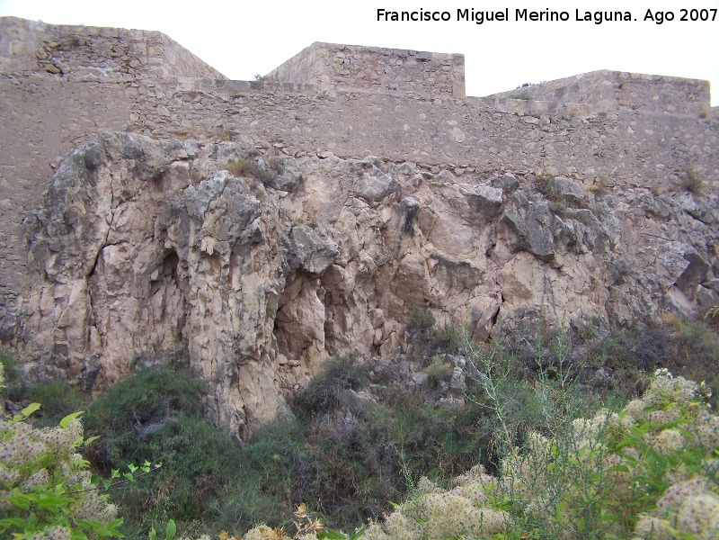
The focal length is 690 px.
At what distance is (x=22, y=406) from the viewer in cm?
688

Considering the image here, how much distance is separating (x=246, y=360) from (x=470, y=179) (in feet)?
13.2

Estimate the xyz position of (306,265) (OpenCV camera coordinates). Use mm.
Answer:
(-621, -57, 7961)

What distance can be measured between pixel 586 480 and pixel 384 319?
552cm

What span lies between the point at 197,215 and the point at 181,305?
1051 mm

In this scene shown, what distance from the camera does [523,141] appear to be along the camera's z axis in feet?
32.1

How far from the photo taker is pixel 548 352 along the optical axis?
8.41 m

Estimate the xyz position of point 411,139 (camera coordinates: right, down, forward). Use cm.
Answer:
(70, -176, 927)

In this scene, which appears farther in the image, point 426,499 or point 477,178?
point 477,178

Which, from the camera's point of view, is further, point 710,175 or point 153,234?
point 710,175

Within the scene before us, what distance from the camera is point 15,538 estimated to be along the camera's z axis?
2.90 metres

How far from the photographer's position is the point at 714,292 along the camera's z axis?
991cm

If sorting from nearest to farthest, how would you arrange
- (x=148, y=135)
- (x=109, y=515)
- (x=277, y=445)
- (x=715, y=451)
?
(x=715, y=451)
(x=109, y=515)
(x=277, y=445)
(x=148, y=135)

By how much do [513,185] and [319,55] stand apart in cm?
317

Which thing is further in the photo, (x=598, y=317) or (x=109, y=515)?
(x=598, y=317)

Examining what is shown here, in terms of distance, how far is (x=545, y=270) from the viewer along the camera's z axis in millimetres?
9023

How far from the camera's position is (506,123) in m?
9.78

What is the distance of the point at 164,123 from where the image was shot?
858cm

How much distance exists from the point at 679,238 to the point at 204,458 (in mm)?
7423

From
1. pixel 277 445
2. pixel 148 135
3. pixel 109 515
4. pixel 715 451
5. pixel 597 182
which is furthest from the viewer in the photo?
pixel 597 182

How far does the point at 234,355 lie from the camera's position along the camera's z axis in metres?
7.35

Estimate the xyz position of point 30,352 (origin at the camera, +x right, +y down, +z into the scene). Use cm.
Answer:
(-354, 88, 736)

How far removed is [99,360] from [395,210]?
3.93m
